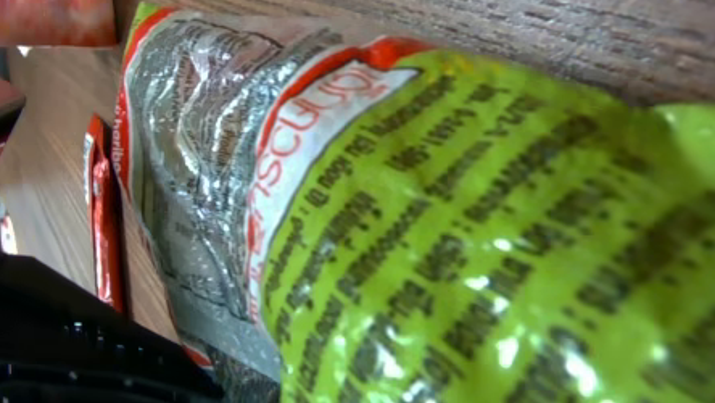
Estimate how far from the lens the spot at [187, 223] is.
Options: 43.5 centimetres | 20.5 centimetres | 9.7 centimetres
9.7 centimetres

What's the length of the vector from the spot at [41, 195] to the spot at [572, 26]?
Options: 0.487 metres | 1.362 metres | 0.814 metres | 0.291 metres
0.487 metres

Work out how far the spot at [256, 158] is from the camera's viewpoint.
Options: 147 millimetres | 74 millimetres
74 millimetres

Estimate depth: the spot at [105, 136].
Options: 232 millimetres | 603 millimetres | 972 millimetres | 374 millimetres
232 millimetres

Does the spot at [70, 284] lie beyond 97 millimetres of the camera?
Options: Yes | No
Yes

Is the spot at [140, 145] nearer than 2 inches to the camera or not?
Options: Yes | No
No

